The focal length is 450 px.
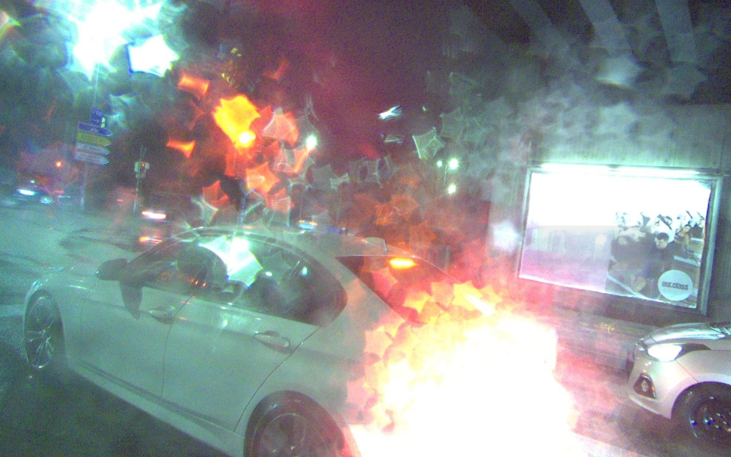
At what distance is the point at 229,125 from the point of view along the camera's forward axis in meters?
65.2

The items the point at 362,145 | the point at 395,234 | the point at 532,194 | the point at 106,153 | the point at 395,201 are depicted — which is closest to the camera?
the point at 532,194

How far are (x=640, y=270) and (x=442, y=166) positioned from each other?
2858cm

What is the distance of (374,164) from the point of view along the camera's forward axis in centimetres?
2838

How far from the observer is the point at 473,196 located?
1742 centimetres

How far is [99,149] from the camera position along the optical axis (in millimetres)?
25750

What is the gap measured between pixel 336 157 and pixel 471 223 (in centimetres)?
1542

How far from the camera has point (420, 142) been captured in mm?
38340

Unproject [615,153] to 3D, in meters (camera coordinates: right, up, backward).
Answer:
(5.59, 1.61, -9.72)

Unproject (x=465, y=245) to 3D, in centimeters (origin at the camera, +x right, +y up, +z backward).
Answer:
(313, -53, -1392)

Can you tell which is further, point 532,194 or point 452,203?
point 452,203

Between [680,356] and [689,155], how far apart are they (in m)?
6.71

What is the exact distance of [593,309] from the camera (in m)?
9.78

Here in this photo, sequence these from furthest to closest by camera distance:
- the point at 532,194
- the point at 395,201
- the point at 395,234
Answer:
the point at 395,201, the point at 395,234, the point at 532,194

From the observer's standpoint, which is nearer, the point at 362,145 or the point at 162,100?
the point at 362,145

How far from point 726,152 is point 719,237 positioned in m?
1.66

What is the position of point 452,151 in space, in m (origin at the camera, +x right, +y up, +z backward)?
(6.98, 5.95, -35.51)

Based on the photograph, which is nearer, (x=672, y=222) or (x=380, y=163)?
(x=672, y=222)

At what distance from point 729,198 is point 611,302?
302 centimetres

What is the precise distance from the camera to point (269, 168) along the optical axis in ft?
41.5

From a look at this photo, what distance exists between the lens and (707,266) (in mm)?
8611

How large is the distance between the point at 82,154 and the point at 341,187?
36374 mm

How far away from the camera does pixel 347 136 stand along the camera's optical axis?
94.8ft
